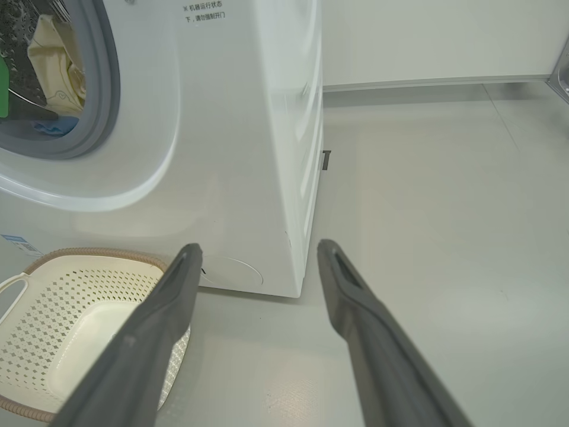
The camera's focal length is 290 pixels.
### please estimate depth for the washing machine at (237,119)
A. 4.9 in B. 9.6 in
B. 9.6 in

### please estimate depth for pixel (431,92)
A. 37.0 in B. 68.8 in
A. 37.0 in

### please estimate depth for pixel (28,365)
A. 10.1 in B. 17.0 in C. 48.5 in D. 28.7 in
B. 17.0 in

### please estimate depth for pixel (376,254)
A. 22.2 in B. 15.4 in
A. 22.2 in

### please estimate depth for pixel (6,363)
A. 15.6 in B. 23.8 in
A. 15.6 in

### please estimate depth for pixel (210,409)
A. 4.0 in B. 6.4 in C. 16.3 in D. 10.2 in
C. 16.3 in

